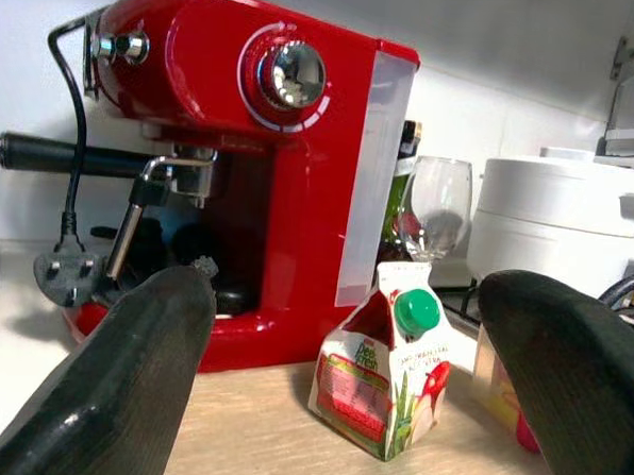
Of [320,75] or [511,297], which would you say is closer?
[511,297]

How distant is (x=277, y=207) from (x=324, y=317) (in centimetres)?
10.4

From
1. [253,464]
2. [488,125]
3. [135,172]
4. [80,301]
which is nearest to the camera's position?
[253,464]

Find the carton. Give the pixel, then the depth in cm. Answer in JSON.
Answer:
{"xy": [382, 374], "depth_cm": 26.6}

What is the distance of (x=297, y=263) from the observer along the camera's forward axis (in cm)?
34.7

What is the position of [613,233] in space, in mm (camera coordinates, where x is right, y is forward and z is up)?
(344, 501, 5)

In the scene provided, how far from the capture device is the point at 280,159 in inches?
12.89

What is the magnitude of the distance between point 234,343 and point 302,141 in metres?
0.162

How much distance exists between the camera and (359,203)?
364 millimetres

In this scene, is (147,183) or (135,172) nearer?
(147,183)

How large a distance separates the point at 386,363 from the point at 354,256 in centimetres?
12.7

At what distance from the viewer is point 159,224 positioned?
48.6cm

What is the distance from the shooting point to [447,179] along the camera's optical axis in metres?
0.484

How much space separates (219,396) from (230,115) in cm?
19.2

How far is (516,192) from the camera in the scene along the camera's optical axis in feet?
1.736

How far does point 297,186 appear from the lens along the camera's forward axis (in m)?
0.334

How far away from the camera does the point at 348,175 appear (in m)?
0.351

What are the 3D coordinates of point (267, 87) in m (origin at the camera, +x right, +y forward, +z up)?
(-0.033, 0.291, 0.101)
